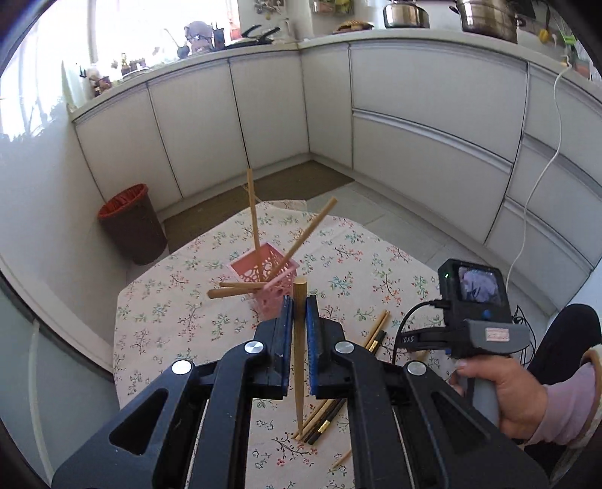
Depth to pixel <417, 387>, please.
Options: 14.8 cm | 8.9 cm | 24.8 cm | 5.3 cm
5.3 cm
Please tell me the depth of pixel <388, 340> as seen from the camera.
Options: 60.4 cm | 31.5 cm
31.5 cm
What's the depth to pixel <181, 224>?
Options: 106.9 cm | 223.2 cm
106.9 cm
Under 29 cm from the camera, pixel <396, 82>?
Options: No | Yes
No
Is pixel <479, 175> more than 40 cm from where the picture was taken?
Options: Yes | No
Yes
